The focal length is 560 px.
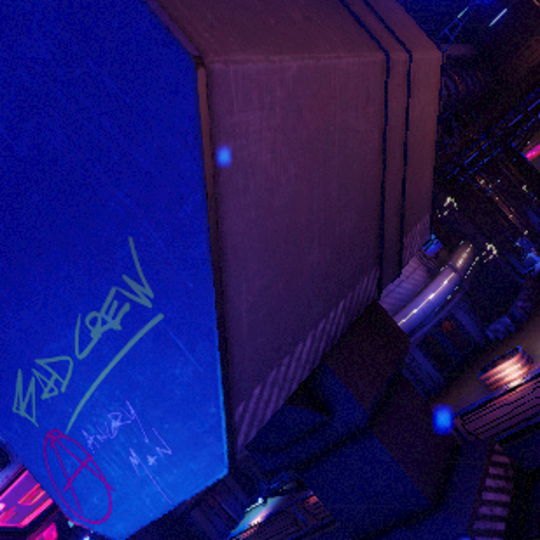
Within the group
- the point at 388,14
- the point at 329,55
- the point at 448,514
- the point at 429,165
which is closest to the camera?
the point at 329,55

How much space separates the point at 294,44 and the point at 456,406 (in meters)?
21.7

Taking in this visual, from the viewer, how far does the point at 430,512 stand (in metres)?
9.80

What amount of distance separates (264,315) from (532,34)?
28026 mm

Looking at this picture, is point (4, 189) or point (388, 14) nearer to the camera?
point (4, 189)

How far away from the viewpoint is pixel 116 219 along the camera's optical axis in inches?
260

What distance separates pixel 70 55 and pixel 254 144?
2.13 metres

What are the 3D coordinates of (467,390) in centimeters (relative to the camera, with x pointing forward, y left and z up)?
(2594, -949, -573)

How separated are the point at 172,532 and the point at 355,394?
3213 centimetres

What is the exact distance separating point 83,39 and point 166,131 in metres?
1.31

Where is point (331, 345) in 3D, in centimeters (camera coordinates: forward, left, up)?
(982, -111, -132)

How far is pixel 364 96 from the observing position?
9424 millimetres

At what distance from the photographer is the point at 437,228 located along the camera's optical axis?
3397 cm

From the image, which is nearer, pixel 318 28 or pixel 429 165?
pixel 318 28

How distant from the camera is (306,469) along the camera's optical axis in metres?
10.9

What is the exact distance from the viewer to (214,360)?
661 cm

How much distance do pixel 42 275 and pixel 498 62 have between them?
95.2 feet

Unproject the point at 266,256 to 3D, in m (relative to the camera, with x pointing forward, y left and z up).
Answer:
(7.28, 0.02, 0.19)

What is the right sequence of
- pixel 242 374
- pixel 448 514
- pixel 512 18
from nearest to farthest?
pixel 242 374, pixel 448 514, pixel 512 18

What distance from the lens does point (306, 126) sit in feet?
25.3

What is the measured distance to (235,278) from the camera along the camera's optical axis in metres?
6.70

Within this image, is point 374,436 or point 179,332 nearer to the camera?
point 179,332

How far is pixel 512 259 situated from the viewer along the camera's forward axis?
1443 inches
